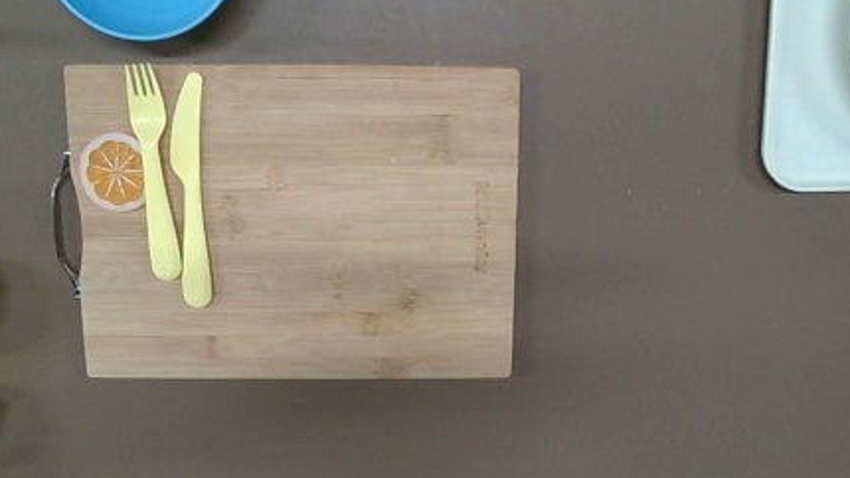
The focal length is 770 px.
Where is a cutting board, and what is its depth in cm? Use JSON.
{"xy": [362, 184], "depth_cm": 56.7}
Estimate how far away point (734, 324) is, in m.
0.61
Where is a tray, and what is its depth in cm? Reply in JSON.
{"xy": [827, 141], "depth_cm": 58.3}
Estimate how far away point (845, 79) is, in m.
0.58
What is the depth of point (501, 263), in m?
0.58
